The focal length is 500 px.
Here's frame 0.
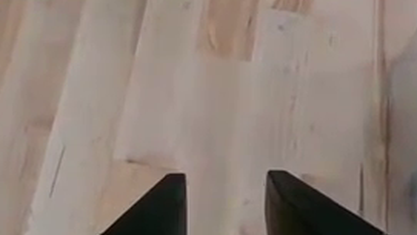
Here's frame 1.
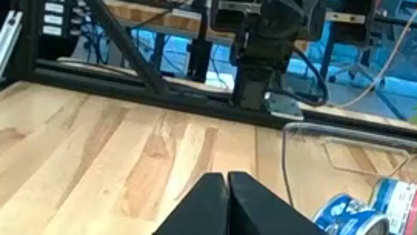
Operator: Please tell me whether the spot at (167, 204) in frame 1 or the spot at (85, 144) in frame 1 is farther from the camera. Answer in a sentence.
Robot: Between the spot at (167, 204) in frame 1 and the spot at (85, 144) in frame 1, the one lying at greater depth is the spot at (85, 144) in frame 1.
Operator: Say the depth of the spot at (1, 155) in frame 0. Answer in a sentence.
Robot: The camera is separated from the spot at (1, 155) in frame 0 by 339 mm.
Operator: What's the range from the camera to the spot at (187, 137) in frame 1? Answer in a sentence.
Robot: The camera is separated from the spot at (187, 137) in frame 1 by 675 mm.
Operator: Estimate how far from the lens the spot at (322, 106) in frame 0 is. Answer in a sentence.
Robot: From the lens, the spot at (322, 106) in frame 0 is about 375 mm away.
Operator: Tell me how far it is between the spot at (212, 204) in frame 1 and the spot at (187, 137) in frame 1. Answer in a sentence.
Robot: From the spot at (212, 204) in frame 1 to the spot at (187, 137) in frame 1 it is 589 mm.
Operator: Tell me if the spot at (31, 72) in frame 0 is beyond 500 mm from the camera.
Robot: No
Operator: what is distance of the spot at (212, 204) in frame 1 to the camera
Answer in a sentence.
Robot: The z-distance from the camera to the spot at (212, 204) in frame 1 is 87 mm.
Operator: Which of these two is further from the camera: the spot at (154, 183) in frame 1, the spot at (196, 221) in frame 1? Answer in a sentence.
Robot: In terms of distance to the camera, between the spot at (154, 183) in frame 1 and the spot at (196, 221) in frame 1 the larger belongs to the spot at (154, 183) in frame 1.
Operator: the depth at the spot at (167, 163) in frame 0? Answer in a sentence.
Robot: Relative to the camera, the spot at (167, 163) in frame 0 sits at a depth of 349 mm.
